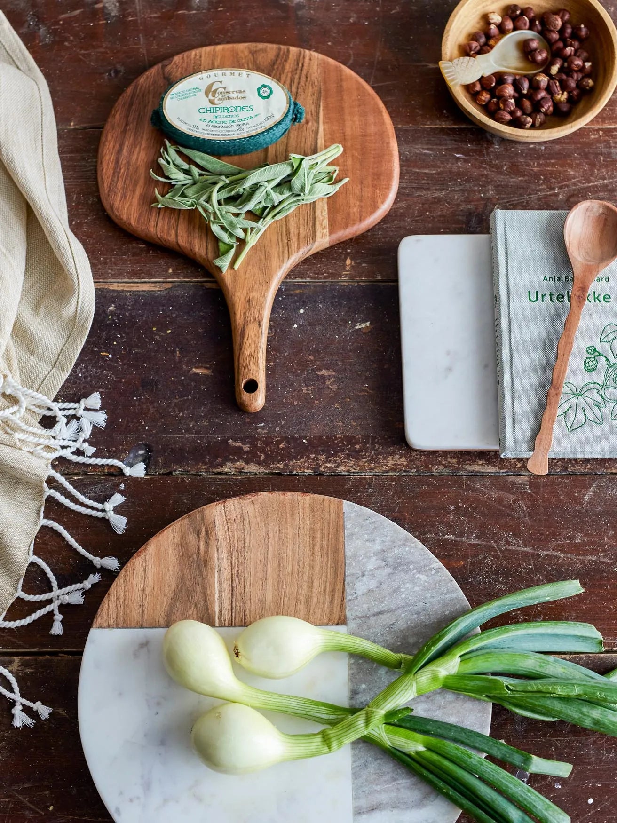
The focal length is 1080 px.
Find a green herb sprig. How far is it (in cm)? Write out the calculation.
Pixel: (242, 193)
Opposite edges: (152, 203), (346, 180)
Span in pixels = sqrt((346 - 152)^2 + (203 - 180)^2) = 195 px
True span: about 15.1 cm
Depth = focal length * true span / span in pixels = 1080 * 15.1 / 195 = 83.6 cm
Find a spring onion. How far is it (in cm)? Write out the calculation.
Pixel: (264, 740)
Opposite edges: (193, 742), (383, 721)
Span in pixels = sqrt((383 - 193)^2 + (742 - 721)^2) = 191 px
True span: about 12.5 cm
Depth = focal length * true span / span in pixels = 1080 * 12.5 / 191 = 70.7 cm
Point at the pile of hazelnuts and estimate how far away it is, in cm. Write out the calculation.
Pixel: (543, 85)
Opposite edges: (497, 121), (569, 12)
Span in pixels = sqrt((569 - 497)^2 + (121 - 12)^2) = 131 px
True span: about 10.5 cm
Depth = focal length * true span / span in pixels = 1080 * 10.5 / 131 = 86.6 cm
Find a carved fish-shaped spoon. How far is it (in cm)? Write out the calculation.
Pixel: (494, 60)
Opposite edges: (443, 75), (548, 44)
Span in pixels = sqrt((548 - 443)^2 + (75 - 44)^2) = 109 px
True span: about 8.8 cm
Depth = focal length * true span / span in pixels = 1080 * 8.8 / 109 = 87.2 cm
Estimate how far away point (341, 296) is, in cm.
85.6
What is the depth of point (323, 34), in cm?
90.5
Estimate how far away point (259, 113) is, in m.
0.84
